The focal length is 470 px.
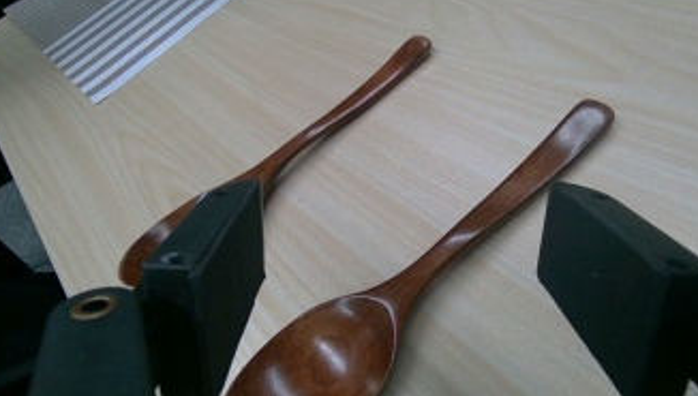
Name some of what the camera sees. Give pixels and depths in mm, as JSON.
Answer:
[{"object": "placemat", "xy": [150, 5], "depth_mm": 399}]

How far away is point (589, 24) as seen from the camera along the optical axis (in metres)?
0.217

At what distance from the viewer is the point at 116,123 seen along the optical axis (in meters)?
0.307

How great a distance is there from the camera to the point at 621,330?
0.244 feet

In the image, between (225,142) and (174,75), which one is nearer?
(225,142)

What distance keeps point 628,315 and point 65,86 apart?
40.9cm

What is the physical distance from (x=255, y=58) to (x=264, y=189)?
119 mm

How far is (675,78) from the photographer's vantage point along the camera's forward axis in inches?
7.27

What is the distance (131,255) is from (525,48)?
20.7cm

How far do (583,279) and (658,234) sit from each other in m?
0.016

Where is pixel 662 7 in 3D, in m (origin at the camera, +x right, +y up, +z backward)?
(0.145, 0.088, -0.207)

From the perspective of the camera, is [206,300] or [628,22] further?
[628,22]

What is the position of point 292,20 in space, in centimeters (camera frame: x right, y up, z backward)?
(-3.8, 12.0, -30.8)

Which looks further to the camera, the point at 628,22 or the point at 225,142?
the point at 225,142

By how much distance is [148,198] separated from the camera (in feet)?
0.823

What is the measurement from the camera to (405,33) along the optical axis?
0.260m

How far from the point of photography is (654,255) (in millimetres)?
69

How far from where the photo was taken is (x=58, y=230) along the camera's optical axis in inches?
10.31
